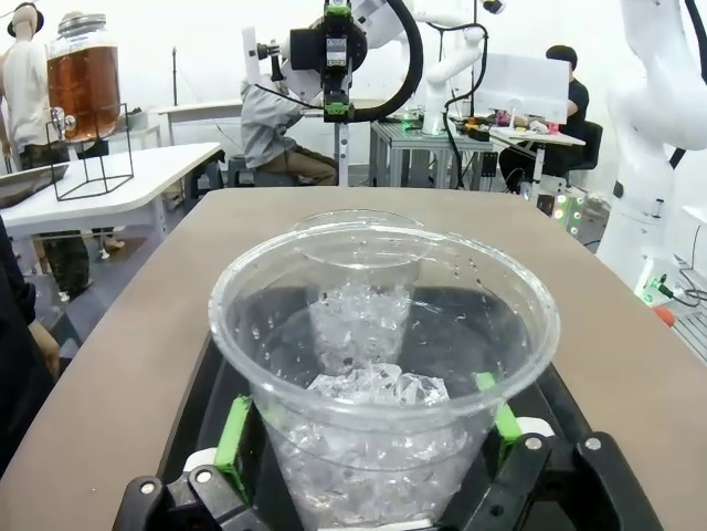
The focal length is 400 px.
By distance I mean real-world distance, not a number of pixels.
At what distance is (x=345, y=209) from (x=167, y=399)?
404 millimetres

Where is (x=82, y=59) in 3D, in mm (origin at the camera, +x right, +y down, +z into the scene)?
(-517, -404, 558)

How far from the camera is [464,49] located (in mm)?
1845

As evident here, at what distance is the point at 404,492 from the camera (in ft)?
0.313

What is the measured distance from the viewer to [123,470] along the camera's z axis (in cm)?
20.0

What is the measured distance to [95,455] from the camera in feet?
0.676

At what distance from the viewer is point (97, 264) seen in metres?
2.318

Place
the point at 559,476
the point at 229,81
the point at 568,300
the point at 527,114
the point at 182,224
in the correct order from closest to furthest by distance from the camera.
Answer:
the point at 559,476 → the point at 568,300 → the point at 182,224 → the point at 527,114 → the point at 229,81

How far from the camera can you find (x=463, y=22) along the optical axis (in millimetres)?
1745

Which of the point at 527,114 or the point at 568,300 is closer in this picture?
the point at 568,300

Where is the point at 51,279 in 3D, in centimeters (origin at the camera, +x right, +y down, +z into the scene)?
(-192.1, 4.7, 202.9)

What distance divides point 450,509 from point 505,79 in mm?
2356

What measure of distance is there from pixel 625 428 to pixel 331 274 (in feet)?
0.834

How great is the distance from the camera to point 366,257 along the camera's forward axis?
13.7 centimetres

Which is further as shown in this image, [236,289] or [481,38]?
[481,38]

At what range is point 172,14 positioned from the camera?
2.691 metres

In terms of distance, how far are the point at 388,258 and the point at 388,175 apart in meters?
2.212

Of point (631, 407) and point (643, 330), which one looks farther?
point (643, 330)

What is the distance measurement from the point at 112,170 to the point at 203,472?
96.8 centimetres

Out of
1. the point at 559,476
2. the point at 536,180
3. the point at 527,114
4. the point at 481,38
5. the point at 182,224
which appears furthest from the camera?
the point at 536,180

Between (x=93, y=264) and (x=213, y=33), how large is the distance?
6.938ft

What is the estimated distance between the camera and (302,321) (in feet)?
0.446

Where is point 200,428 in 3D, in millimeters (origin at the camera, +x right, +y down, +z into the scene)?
(-100, 102, 235)
